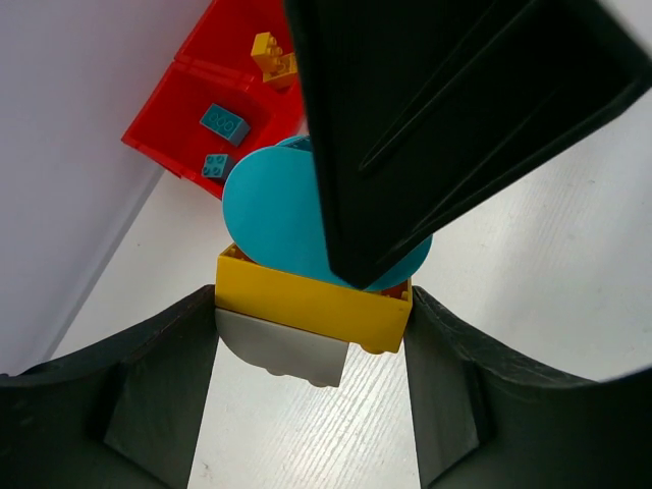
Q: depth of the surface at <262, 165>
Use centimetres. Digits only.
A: 11.2
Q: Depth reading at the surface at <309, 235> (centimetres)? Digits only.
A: 11.7
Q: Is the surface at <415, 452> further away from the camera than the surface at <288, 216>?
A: yes
